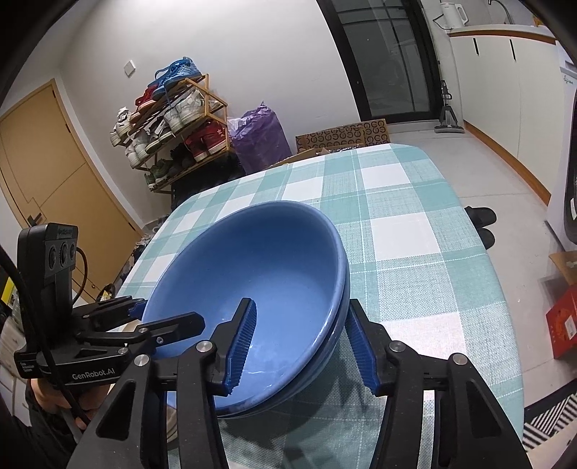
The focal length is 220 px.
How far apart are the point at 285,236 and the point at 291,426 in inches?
6.67

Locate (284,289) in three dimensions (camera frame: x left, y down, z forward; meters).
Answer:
(0.013, 0.036, 0.201)

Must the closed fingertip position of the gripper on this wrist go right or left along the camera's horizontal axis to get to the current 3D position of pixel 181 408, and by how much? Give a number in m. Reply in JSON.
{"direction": "left", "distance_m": 0.035}

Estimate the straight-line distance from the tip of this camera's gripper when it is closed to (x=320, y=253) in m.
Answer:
0.05

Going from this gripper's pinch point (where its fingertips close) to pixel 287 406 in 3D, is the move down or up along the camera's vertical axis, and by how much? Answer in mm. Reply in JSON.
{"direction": "down", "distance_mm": 101}

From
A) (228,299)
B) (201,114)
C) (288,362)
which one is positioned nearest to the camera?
(288,362)

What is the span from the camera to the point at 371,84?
130.6 cm

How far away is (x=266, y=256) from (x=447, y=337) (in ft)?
0.61

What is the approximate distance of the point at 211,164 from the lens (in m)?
1.23

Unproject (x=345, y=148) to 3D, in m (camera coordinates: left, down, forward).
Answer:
(-0.241, -0.522, 1.038)

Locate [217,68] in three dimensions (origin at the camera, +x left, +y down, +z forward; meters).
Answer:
(0.433, -0.970, 0.827)

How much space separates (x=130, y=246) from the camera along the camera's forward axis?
5.651ft

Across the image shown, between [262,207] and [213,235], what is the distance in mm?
58

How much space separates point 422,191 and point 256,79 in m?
1.07

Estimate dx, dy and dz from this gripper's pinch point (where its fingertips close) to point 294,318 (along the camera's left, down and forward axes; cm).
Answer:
(0.5, 2.2, 5.2)

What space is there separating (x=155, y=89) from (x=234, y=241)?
3.916ft

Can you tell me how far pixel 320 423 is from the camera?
139 millimetres

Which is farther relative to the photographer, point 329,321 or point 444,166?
point 444,166

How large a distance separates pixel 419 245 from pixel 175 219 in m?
0.59

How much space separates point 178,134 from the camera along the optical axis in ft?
2.92

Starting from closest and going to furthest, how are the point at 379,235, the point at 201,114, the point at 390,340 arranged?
the point at 390,340
the point at 379,235
the point at 201,114

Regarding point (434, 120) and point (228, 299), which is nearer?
point (228, 299)

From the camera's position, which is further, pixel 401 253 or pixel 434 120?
pixel 434 120

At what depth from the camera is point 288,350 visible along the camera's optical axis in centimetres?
16.8

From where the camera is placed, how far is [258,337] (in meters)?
0.19

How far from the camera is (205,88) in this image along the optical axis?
80.4cm

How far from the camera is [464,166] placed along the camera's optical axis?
97.5cm
